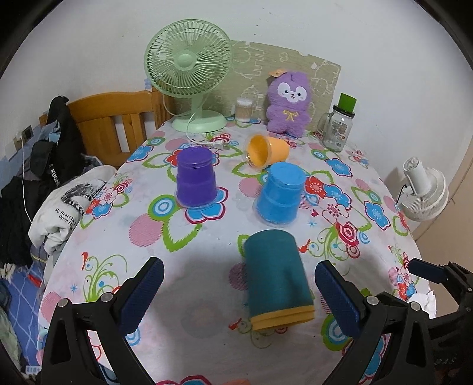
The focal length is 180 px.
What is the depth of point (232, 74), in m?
0.486
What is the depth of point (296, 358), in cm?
14.4
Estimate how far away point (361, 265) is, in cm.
23.2
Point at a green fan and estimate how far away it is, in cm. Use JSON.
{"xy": [189, 74], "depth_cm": 32.6}
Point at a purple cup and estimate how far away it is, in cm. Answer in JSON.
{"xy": [195, 181], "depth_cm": 25.3}
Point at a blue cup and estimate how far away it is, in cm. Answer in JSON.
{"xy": [279, 192], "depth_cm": 23.5}
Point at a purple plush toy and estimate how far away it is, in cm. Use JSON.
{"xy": [290, 104], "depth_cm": 45.7}
